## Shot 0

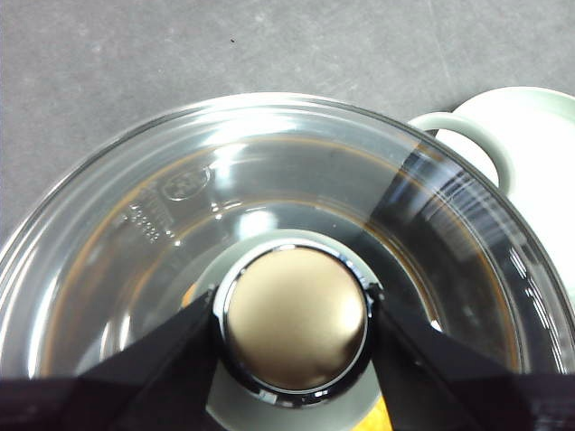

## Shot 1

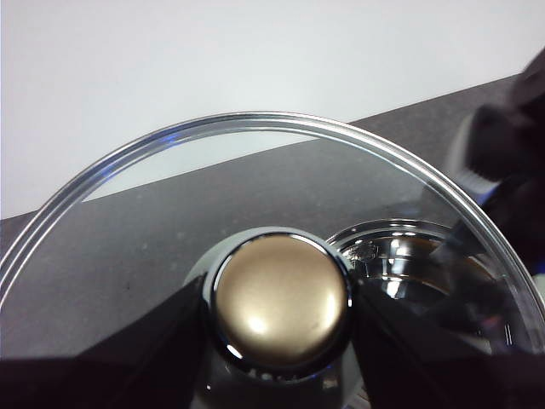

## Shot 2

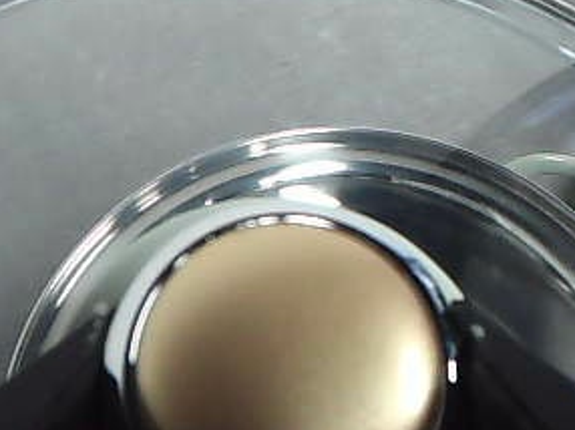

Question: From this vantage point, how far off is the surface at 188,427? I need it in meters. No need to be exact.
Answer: 0.11 m

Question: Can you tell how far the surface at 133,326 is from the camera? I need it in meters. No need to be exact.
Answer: 0.11 m

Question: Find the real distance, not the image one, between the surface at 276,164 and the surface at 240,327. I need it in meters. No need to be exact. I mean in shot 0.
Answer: 0.11 m

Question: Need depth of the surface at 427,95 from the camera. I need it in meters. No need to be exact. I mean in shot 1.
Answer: 0.95 m

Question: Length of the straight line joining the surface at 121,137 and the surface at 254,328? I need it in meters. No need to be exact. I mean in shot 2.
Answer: 0.45 m

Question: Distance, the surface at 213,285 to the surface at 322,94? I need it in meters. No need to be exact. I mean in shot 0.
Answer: 0.30 m

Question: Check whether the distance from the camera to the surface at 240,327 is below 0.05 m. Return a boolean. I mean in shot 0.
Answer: false

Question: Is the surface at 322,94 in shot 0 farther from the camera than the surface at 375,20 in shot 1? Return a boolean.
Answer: false

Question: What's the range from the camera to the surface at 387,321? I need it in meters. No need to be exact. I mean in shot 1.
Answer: 0.10 m

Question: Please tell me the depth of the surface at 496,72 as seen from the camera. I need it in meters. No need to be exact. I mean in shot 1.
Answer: 0.97 m

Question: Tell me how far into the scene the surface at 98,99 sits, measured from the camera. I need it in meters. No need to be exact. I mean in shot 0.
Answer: 0.37 m

